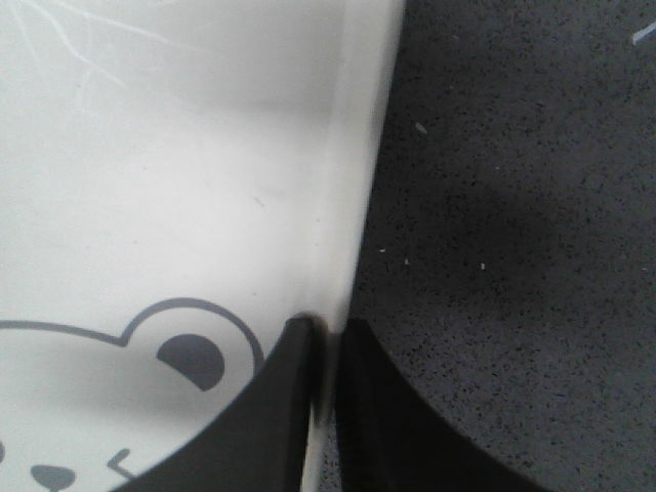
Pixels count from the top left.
Need the closer of the spot at pixel (498, 387) and the spot at pixel (18, 99) to the camera.

The spot at pixel (18, 99)

At what distance from the camera does the spot at pixel (346, 241) appear?

12.3 cm

I want to know how far the spot at pixel (514, 42) is from the camera.

25.2 cm

From where the camera stands, is the spot at pixel (395, 267) or the spot at pixel (165, 196) closer?

The spot at pixel (165, 196)

distance from camera to the spot at pixel (52, 438)?

13.7 cm

